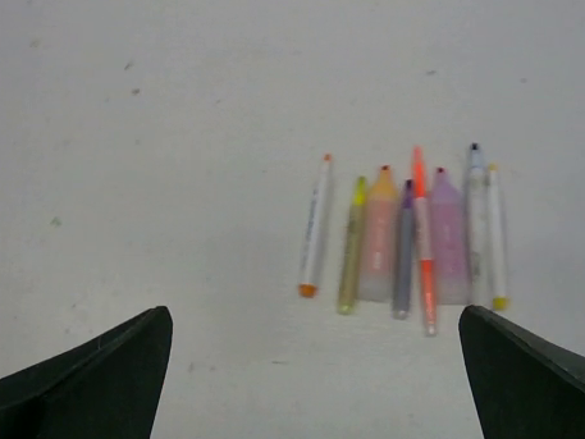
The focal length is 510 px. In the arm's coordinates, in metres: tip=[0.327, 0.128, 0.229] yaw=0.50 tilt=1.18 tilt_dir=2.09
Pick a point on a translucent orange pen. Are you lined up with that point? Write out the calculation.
Translucent orange pen: pixel (420, 199)
Spot straight below the gripper: (331, 356)
Gap right in the picture ≈ 0.067 m
Gap up in the picture ≈ 0.115 m
Picture right, in the arm's axes = (cos(yaw), sin(yaw)) = (cos(0.50), sin(0.50)) = (0.878, 0.479)
Picture up, in the arm's axes = (-sin(yaw), cos(yaw)) = (-0.479, 0.878)
Move = gap right × picture right + gap up × picture up = 0.067 × (0.878, 0.479) + 0.115 × (-0.479, 0.878) = (0.004, 0.133) m
Target = tip + move = (0.327, 0.128) + (0.004, 0.133) = (0.331, 0.261) m
Length of the move = √(0.004² + 0.133²) = 0.133 m
Lined up (within 0.02 m)? 0.133 ≥ 0.02, so no
